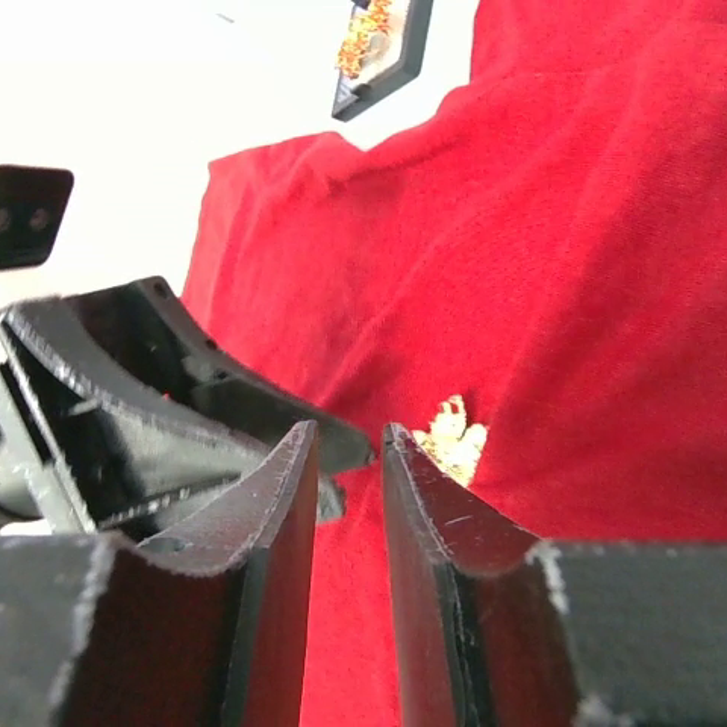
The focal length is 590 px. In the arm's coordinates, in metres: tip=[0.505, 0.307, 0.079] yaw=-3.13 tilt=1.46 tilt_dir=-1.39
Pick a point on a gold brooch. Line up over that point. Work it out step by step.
Gold brooch: at (453, 443)
Spot straight below the gripper: (490, 467)
Error right in the image: about -0.016 m
Error up in the image: about 0.012 m
Image right, in the arm's axes = (cos(yaw), sin(yaw)) = (cos(-3.13), sin(-3.13)) = (-1.000, -0.012)
Image up, in the arm's axes = (-sin(yaw), cos(yaw)) = (0.012, -1.000)
Move = error right * image right + error up * image up = -0.016 * (-1.000, -0.012) + 0.012 * (0.012, -1.000) = (0.016, -0.012) m
Target = tip + move = (0.505, 0.307) + (0.016, -0.012) = (0.521, 0.295) m
Distance to move = sqrt(0.016^2 + (-0.012)^2) = 0.02000 m
Lined up already (within 0.02 m)? 0.02000 >= 0.02, so no
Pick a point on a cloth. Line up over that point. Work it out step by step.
Cloth: at (586, 253)
Spot straight below the gripper: (490, 467)
Error right in the image: about 0.048 m
Error up in the image: about 0.045 m
Image right, in the arm's axes = (cos(yaw), sin(yaw)) = (cos(-3.13), sin(-3.13)) = (-1.000, -0.012)
Image up, in the arm's axes = (-sin(yaw), cos(yaw)) = (0.012, -1.000)
Move = error right * image right + error up * image up = 0.048 * (-1.000, -0.012) + 0.045 * (0.012, -1.000) = (-0.047, -0.046) m
Target = tip + move = (0.505, 0.307) + (-0.047, -0.046) = (0.458, 0.261) m
Distance to move = sqrt((-0.047)^2 + (-0.046)^2) = 0.066 m
Lined up already (within 0.02 m)? 0.066 >= 0.02, so no
